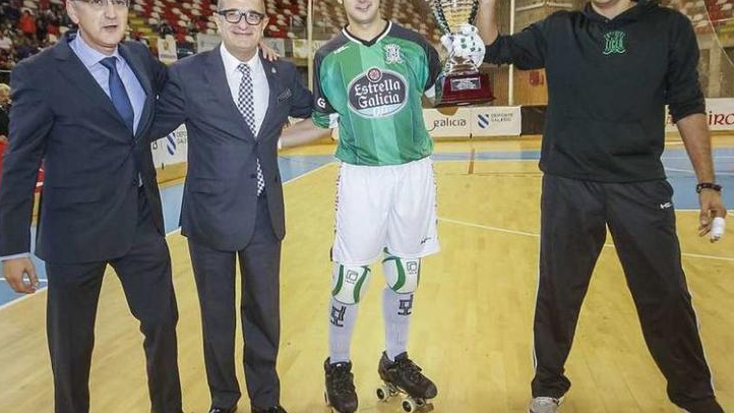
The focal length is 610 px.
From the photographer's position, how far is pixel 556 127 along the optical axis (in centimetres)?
242

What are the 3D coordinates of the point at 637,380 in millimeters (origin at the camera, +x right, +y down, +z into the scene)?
(1292, 831, 2911)

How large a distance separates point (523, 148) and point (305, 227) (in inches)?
351

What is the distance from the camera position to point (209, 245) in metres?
2.45

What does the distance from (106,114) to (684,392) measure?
2.41 metres

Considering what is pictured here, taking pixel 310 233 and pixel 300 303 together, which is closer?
pixel 300 303

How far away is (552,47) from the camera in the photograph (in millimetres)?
2392

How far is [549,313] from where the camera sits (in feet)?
8.29

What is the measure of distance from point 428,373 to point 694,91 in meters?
1.76

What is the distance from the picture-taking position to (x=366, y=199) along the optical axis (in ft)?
7.92

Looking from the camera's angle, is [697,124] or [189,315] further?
[189,315]

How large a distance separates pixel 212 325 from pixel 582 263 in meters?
1.52

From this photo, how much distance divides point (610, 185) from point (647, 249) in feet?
0.91

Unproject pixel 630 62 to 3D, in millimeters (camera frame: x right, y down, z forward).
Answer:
(965, -526, 2240)

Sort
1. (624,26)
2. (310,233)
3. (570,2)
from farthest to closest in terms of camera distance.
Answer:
(570,2)
(310,233)
(624,26)

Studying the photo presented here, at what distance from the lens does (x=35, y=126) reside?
78.4 inches

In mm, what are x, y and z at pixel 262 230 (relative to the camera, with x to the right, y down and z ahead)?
(-425, 98, 2499)

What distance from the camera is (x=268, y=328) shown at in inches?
101

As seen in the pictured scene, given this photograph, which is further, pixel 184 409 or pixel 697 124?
pixel 184 409

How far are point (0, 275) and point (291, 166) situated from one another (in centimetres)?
763

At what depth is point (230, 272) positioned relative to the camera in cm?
252

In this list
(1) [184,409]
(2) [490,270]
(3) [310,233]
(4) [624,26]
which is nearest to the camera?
(4) [624,26]

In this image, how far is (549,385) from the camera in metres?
2.58
